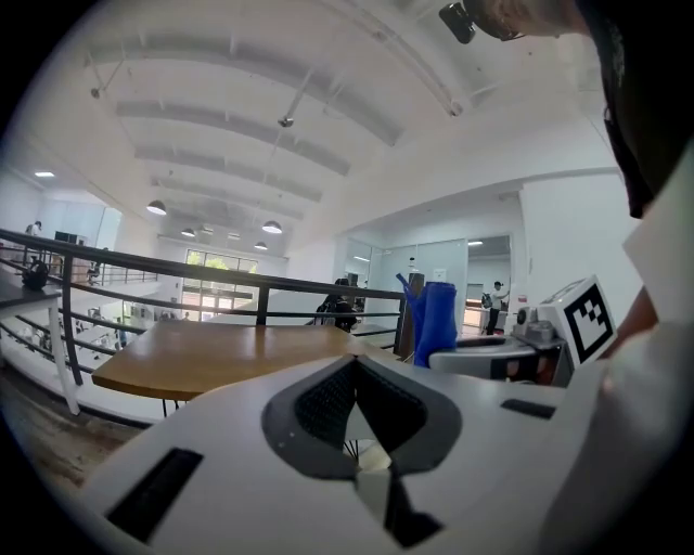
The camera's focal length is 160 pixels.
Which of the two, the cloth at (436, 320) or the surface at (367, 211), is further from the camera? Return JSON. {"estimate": "surface at (367, 211)"}
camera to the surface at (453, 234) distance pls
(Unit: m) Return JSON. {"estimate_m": 3.364}
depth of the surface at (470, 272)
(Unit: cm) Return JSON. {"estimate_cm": 576.6}
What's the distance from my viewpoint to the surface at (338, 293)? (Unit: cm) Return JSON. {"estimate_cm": 125.8}
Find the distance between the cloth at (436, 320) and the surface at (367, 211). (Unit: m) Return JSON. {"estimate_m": 2.911}
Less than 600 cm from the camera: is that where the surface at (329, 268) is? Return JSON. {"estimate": true}
